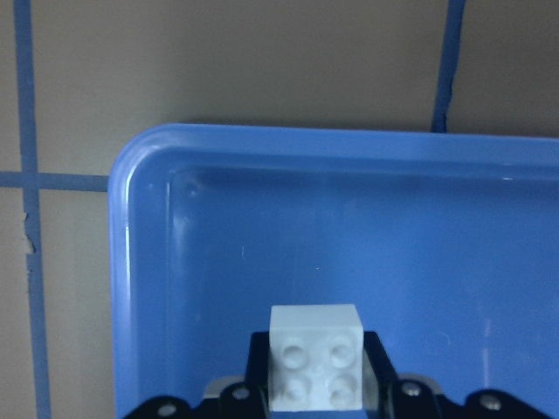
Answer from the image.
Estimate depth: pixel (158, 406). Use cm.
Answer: 10.4 centimeters.
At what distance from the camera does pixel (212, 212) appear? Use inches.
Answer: 9.7 inches.
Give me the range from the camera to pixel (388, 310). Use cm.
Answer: 25.7 centimeters.
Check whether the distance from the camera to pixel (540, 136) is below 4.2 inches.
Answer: Nope.
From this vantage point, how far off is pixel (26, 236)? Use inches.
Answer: 9.9 inches.
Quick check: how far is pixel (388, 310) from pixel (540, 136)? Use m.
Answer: 0.138 meters.
